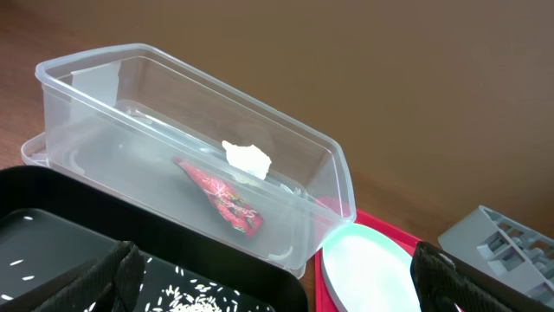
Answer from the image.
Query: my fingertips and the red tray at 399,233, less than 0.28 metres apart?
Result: No.
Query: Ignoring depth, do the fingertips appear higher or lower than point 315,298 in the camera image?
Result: Higher.
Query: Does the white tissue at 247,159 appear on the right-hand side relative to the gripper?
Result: No.
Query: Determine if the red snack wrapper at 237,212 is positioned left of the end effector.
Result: Yes.
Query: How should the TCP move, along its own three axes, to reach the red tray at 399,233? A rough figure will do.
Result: 0.21 metres to the right, 0.26 metres down, 0.30 metres forward.
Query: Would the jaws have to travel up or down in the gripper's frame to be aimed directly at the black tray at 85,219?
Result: Down.
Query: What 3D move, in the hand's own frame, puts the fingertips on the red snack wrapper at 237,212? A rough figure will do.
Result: 0.04 metres to the left, 0.10 metres down, 0.16 metres forward.
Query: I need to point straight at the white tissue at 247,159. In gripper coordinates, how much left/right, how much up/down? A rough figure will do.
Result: 0.04 metres to the left, 0.10 metres down.
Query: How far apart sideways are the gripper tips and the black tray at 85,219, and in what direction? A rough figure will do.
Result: 0.17 metres to the left.
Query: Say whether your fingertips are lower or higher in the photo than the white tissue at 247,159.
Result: Lower.
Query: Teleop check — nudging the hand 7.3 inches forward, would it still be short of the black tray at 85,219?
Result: No.
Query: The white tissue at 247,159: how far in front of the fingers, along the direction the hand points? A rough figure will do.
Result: 0.27 metres.
